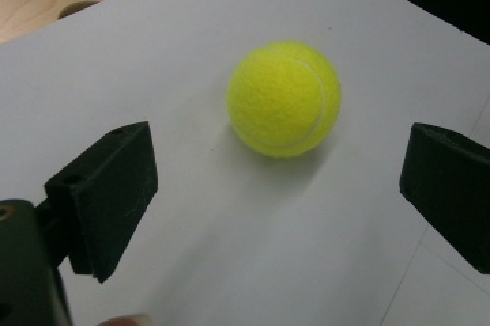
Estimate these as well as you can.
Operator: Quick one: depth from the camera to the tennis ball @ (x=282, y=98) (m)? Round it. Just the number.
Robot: 0.14
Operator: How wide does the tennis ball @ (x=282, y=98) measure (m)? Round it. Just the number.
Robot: 0.06
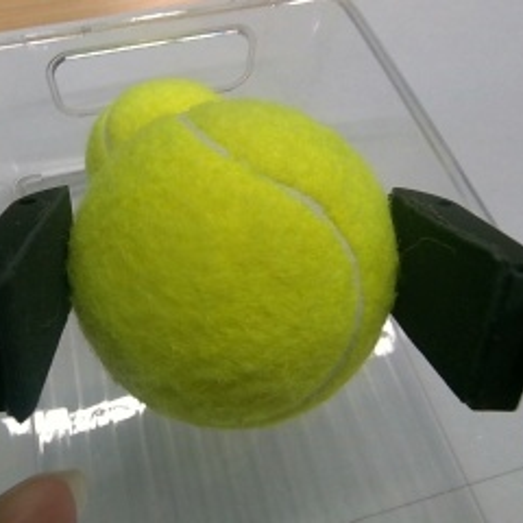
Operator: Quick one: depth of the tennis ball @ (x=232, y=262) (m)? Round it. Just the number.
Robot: 0.08
